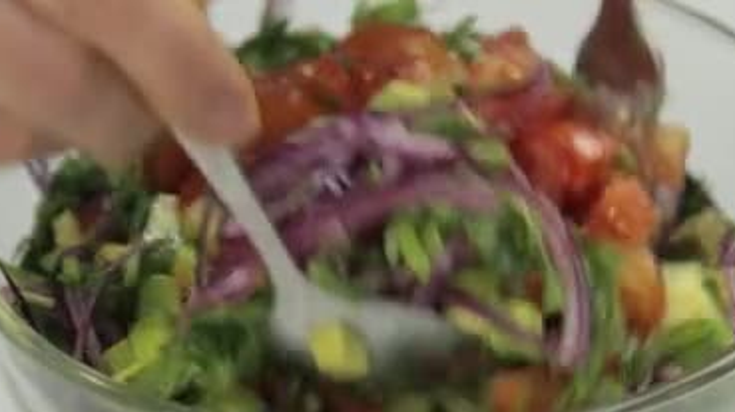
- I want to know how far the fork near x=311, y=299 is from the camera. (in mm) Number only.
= 665
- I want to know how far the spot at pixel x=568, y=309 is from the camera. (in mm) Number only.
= 666
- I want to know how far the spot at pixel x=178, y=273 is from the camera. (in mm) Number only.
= 706
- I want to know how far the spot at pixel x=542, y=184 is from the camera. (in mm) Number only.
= 698
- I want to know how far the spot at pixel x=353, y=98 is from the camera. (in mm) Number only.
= 725
